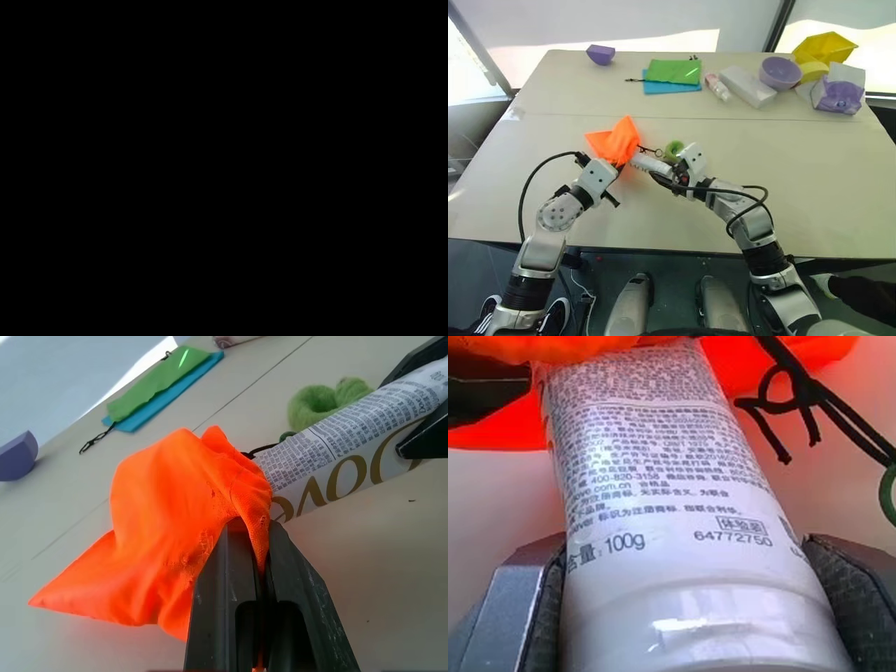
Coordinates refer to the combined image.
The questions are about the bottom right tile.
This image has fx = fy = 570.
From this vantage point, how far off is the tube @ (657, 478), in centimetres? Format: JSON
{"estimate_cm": 8.9}
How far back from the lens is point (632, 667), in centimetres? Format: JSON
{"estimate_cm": 6.4}
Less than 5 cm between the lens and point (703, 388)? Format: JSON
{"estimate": false}
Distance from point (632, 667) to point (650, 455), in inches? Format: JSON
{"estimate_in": 1.6}
